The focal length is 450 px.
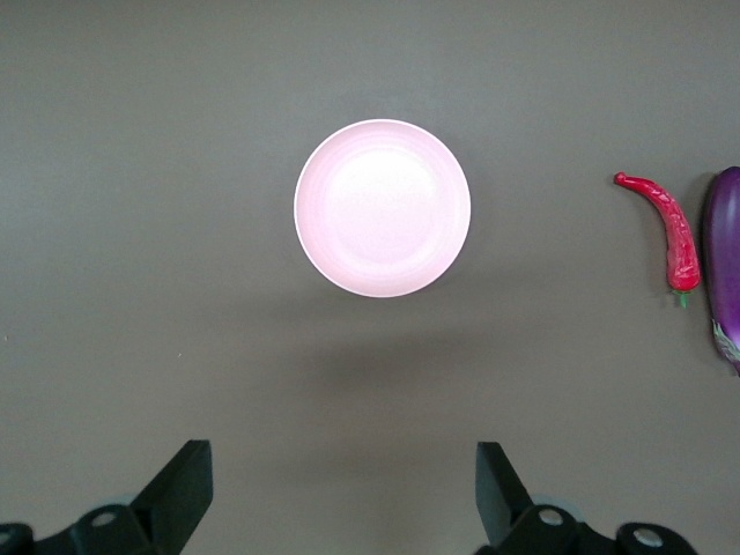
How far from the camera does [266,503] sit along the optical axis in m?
0.59

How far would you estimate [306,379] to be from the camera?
56.2cm

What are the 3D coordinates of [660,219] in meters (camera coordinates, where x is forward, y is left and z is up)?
(0.520, -0.336, 0.074)

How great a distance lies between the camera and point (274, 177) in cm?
51.9

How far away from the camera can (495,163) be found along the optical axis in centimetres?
51.1

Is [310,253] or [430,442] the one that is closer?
[310,253]

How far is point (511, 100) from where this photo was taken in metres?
0.50

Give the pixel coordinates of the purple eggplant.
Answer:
(725, 260)

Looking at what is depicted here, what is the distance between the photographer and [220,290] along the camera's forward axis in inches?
21.43

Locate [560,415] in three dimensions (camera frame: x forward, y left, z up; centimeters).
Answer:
(56.2, -23.5, -16.8)

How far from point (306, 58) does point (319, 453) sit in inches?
18.84

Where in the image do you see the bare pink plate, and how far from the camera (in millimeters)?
[382, 208], 515 millimeters

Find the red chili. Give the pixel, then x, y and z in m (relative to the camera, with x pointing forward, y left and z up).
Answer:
(670, 226), at (0.508, -0.339, 0.065)

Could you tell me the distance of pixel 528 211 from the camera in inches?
20.46

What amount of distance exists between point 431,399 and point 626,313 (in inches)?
10.15

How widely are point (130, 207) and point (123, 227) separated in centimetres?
2.6

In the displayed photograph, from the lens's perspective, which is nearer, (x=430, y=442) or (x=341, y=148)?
(x=341, y=148)

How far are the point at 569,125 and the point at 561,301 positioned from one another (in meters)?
0.20

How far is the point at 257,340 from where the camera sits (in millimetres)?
555
